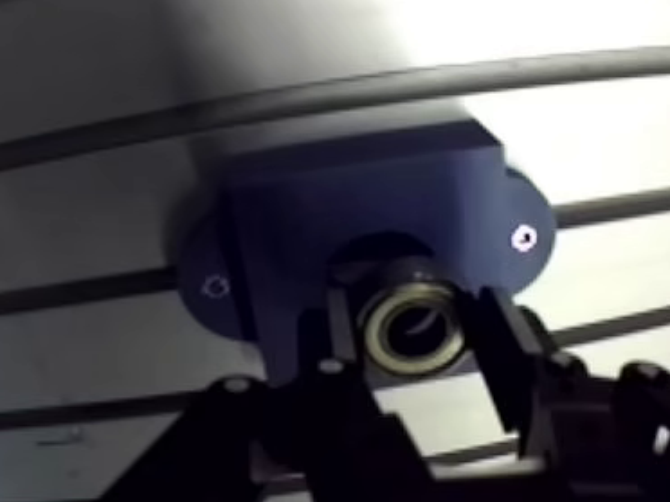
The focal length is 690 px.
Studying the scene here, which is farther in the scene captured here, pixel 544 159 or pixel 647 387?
pixel 544 159

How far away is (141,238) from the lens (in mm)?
207

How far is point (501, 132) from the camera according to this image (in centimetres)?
20.4

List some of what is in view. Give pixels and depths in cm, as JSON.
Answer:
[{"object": "dark blue housing", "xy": [310, 227], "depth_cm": 18.6}, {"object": "silvery slotted bench", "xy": [254, 13], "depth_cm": 18.0}, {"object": "small metal bearing", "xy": [413, 321], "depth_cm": 18.2}]

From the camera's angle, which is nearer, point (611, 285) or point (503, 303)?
point (503, 303)

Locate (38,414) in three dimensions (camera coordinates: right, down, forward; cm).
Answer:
(-11.2, 6.3, 24.0)

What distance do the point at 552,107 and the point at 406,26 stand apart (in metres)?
0.05

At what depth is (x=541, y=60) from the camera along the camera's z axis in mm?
201

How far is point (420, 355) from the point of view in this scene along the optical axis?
0.18 metres

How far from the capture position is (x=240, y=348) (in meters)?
0.23

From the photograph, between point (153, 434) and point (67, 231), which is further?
point (153, 434)

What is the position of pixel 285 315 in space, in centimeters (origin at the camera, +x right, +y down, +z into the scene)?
(-1.4, 1.8, 19.5)

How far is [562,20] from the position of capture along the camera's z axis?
0.622 ft

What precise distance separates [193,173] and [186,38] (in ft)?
0.13

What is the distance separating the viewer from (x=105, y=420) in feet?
0.78

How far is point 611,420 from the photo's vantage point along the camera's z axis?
0.11 meters

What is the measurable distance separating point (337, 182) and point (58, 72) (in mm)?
85

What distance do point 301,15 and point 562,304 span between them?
134mm
